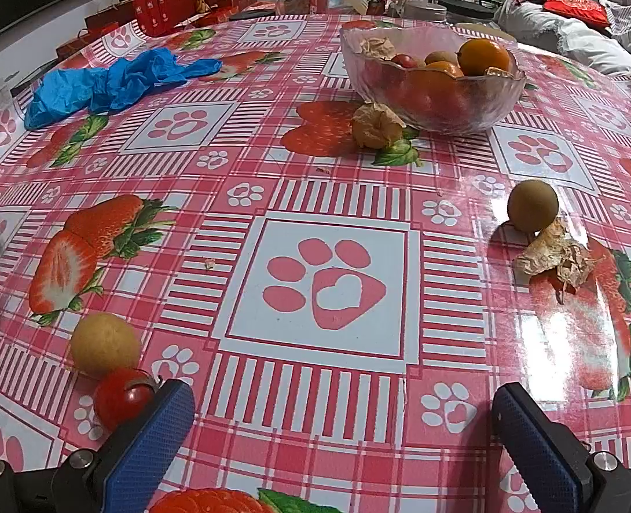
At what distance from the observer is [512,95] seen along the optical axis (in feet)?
0.61

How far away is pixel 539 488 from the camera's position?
0.06 meters

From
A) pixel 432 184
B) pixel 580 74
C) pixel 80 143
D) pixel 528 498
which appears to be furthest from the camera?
pixel 580 74

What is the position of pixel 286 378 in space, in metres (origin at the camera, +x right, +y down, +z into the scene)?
(-0.010, 0.041, 0.117)

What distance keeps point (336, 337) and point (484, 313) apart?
0.06 m

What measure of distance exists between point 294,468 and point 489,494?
63mm

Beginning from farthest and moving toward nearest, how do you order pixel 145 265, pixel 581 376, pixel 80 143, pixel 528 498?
1. pixel 80 143
2. pixel 145 265
3. pixel 581 376
4. pixel 528 498

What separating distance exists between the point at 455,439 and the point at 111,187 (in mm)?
225

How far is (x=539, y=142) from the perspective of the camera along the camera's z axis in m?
0.21

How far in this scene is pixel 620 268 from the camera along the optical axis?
0.14 metres

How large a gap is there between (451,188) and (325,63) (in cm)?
20.1

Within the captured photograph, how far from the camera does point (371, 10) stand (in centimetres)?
63.1

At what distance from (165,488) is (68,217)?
17.1 centimetres

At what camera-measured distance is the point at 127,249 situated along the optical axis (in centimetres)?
16.1

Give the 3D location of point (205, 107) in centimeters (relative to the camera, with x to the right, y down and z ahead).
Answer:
(-8.6, -11.7, 25.3)

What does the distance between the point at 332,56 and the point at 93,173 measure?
24.1 centimetres

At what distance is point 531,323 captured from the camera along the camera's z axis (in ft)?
0.40

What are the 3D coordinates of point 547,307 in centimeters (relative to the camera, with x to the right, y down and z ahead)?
(9.7, 2.0, 12.6)

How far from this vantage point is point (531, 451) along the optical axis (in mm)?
72

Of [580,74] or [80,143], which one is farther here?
[580,74]

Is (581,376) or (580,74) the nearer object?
(581,376)

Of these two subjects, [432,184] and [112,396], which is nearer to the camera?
[112,396]

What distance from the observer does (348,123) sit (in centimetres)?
22.1
